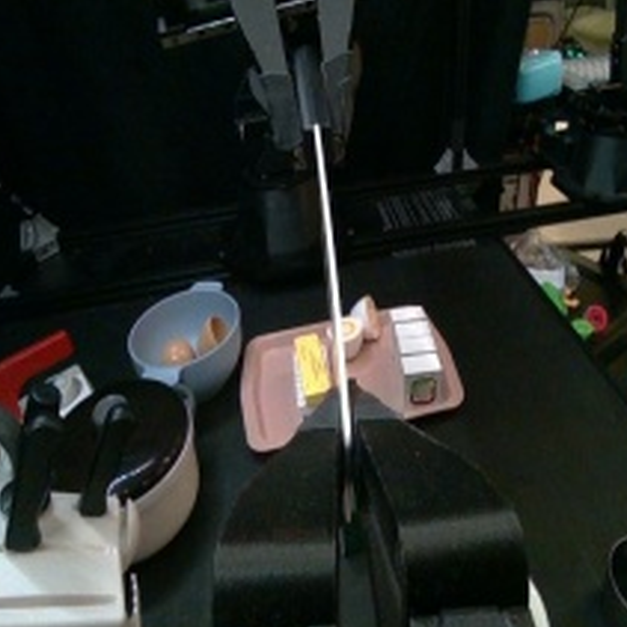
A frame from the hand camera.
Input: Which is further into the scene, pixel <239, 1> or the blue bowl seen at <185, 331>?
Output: blue bowl seen at <185, 331>
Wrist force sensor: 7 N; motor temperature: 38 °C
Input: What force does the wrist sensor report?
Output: 7 N
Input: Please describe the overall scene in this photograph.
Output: A dark gripper holds a long, thin metallic rod above a black work surface. On the surface are several household items, including a tray carrying small objects, a bowl, and a pale pot with a dark lid. Other equipment and assorted colourful items are visible in the background.
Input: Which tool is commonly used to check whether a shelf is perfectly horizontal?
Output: A spirit level
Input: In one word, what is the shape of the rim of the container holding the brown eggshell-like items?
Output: Round
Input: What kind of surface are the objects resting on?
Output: They are resting on a flat black tabletop.
